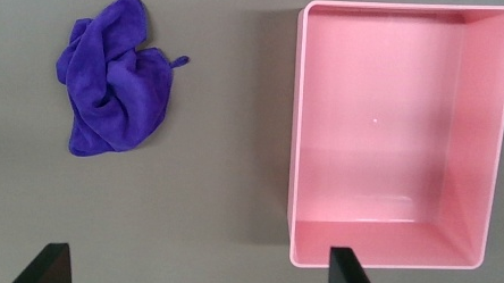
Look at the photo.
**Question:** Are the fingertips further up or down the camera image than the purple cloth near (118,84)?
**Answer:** down

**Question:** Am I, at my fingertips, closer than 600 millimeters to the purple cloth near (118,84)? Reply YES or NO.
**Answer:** YES

